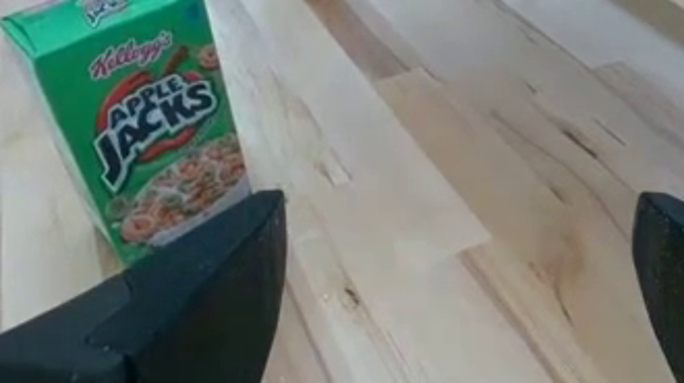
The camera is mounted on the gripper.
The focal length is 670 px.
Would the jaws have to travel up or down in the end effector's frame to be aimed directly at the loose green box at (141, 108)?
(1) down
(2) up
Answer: 1
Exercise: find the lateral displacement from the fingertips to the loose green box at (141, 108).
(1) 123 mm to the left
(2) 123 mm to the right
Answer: 1
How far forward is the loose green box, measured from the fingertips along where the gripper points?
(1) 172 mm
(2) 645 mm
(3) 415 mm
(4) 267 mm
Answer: 1
